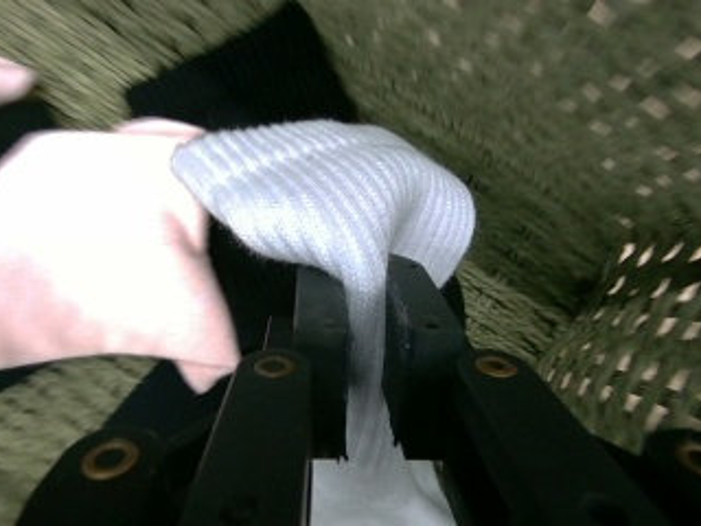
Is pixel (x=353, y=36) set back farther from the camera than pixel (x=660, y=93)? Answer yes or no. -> Yes
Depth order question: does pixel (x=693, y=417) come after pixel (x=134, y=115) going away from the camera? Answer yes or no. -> No
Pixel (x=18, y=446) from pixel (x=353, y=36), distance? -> 19.8 centimeters
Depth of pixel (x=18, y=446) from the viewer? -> 17.4 centimeters
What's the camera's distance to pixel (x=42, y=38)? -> 17.0 centimeters
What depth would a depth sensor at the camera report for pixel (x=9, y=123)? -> 15.8 centimeters
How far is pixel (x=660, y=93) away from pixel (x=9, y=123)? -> 19.5 centimeters
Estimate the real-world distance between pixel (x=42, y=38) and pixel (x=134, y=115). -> 4.9 centimeters
